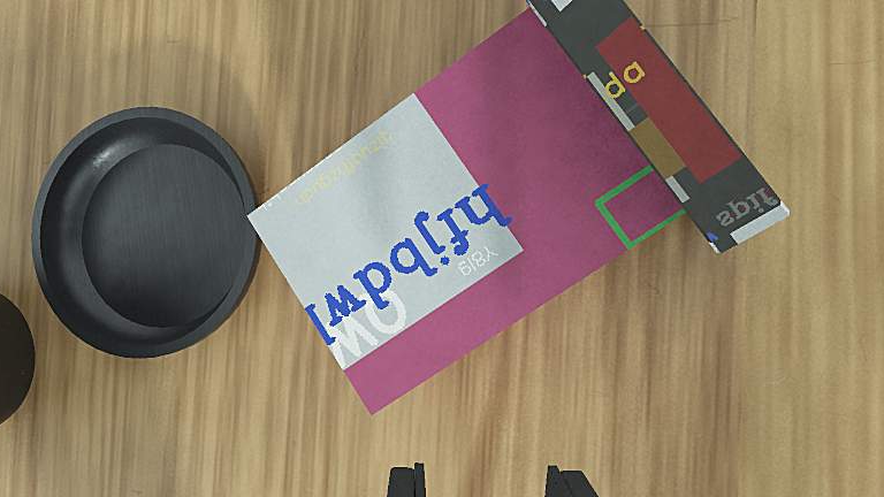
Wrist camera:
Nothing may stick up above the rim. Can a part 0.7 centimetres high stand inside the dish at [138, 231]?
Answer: yes
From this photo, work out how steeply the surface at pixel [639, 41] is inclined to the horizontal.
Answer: around 23°
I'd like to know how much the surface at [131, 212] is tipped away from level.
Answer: around 0°
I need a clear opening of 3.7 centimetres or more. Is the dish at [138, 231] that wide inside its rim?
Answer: yes
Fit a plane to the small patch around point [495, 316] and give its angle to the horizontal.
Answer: around 0°
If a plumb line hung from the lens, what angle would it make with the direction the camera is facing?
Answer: around 8°
